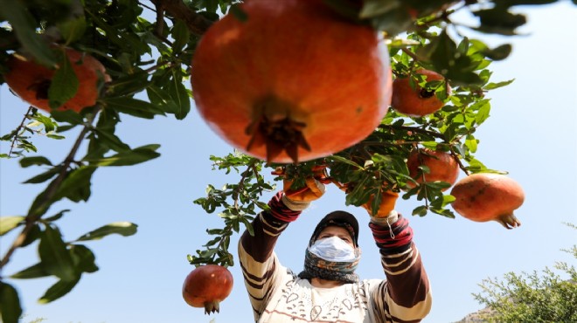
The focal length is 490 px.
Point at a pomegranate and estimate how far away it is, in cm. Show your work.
Pixel: (42, 78)
Edges: (4, 79), (108, 80)
Size in the image = sqrt((108 - 4)^2 + (80 - 79)^2) = 104 px
Physical size: about 9.8 cm
Distance from the camera = focal length * physical size / size in the image = 490 * 9.8 / 104 = 46.2 cm
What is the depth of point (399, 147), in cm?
73.5
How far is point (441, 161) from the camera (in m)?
0.685
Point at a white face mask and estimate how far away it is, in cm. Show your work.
Pixel: (334, 250)
Edges: (309, 246), (359, 254)
Size in the image = sqrt((359 - 309)^2 + (254 - 246)^2) = 51 px
Physical size: about 12.5 cm
Distance from the camera = focal length * physical size / size in the image = 490 * 12.5 / 51 = 120.1 cm
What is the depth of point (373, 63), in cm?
34.8
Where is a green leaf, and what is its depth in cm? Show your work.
Pixel: (128, 157)
Edges: (84, 161), (159, 153)
Size in the image = sqrt((159 - 84)^2 + (161 - 153)^2) = 75 px
Physical size: about 6.3 cm
Distance from the camera = focal length * physical size / size in the image = 490 * 6.3 / 75 = 41.2 cm
